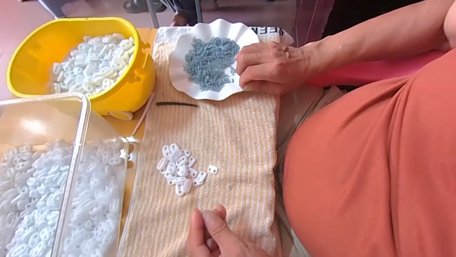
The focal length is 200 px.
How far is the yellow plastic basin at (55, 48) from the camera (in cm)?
38.6
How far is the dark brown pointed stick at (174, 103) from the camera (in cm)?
40.4
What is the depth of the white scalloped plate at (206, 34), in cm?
41.7
